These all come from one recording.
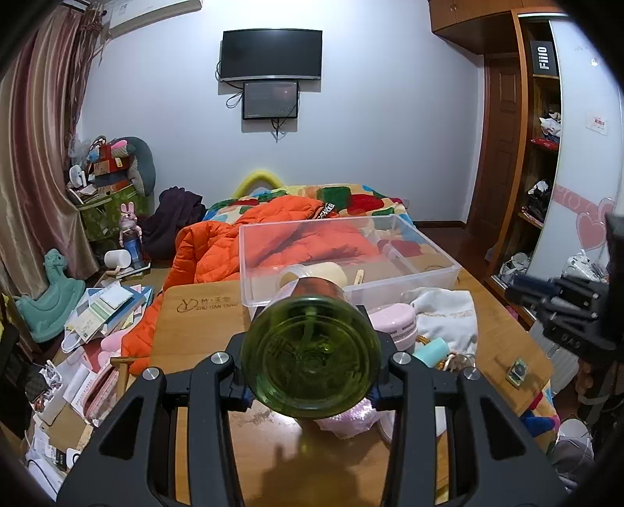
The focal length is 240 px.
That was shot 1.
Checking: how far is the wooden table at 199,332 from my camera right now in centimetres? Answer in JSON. {"estimate_cm": 25.0}
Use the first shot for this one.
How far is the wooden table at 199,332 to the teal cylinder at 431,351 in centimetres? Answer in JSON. {"estimate_cm": 25.4}
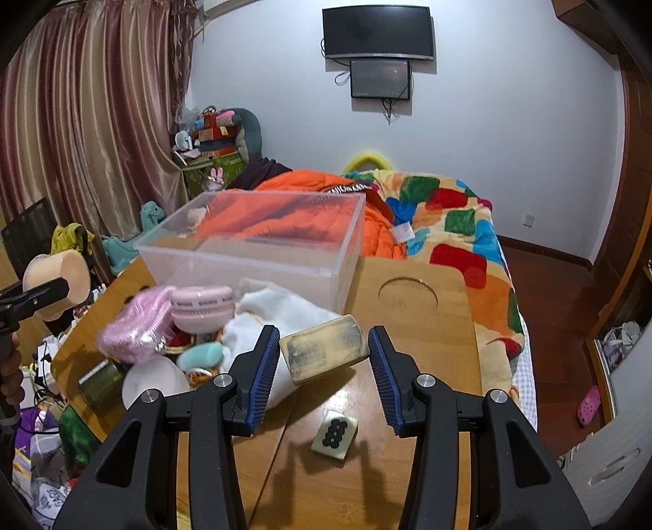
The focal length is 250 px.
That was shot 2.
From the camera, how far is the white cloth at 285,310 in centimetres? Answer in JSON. {"estimate_cm": 19.8}
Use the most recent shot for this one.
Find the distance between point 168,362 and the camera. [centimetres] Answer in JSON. {"estimate_cm": 17.5}
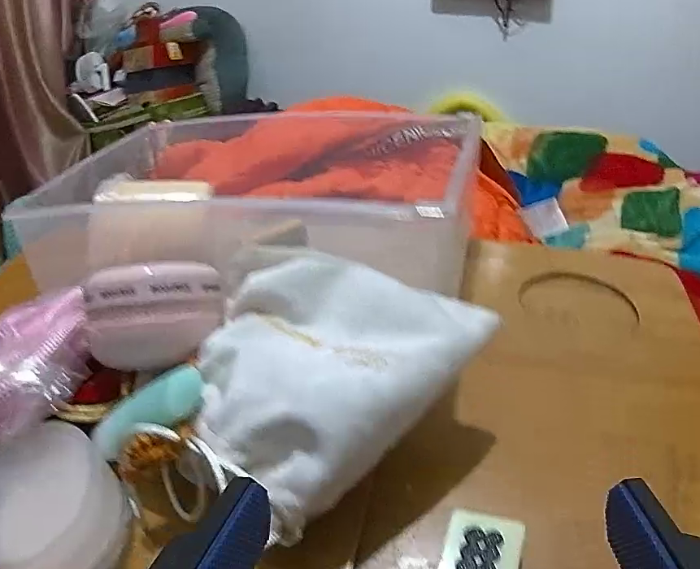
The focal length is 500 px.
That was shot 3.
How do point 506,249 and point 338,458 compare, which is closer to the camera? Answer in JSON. {"estimate": "point 338,458"}
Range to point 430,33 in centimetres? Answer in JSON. {"estimate_cm": 165.0}
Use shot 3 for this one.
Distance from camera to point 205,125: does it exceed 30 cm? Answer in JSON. {"estimate": true}
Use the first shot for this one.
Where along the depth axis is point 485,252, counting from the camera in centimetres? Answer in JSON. {"estimate_cm": 186.3}
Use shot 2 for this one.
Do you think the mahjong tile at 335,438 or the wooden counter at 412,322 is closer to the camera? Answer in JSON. {"estimate": "mahjong tile"}
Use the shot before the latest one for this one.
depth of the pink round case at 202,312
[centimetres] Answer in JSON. {"estimate_cm": 18.8}
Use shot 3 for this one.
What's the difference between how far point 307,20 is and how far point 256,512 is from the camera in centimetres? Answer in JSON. {"estimate_cm": 165.9}
